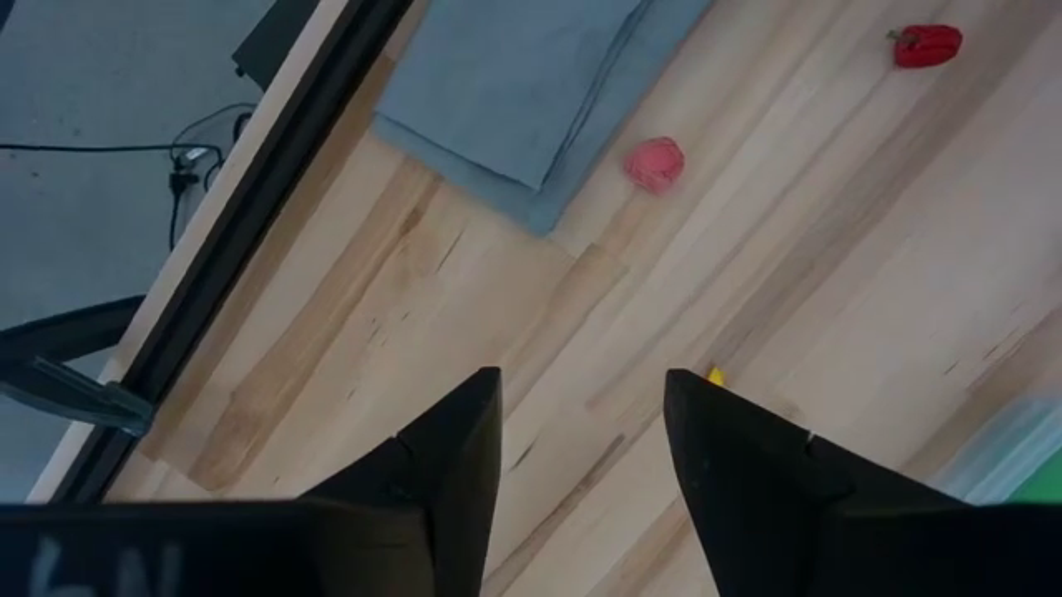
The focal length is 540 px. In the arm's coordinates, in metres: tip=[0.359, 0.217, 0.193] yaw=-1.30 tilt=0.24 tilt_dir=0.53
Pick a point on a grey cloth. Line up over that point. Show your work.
Grey cloth: pixel (525, 75)
Where the gripper would land: (575, 297)
Error right in the picture ≈ -0.027 m
Error up in the picture ≈ 0.117 m
Picture right, in the arm's axes = (cos(yaw), sin(yaw)) = (cos(-1.30), sin(-1.30)) = (0.267, -0.964)
Picture up, in the arm's axes = (-sin(yaw), cos(yaw)) = (0.964, 0.267)
Move = error right × picture right + error up × picture up = -0.027 × (0.267, -0.964) + 0.117 × (0.964, 0.267) = (0.106, 0.057) m
New position = tip + move = (0.359, 0.217) + (0.106, 0.057) = (0.465, 0.274) m
Length of the move = √(0.106² + 0.057²) = 0.120 m
Lined up already (within 0.02 m)? 0.120 ≥ 0.02, so no
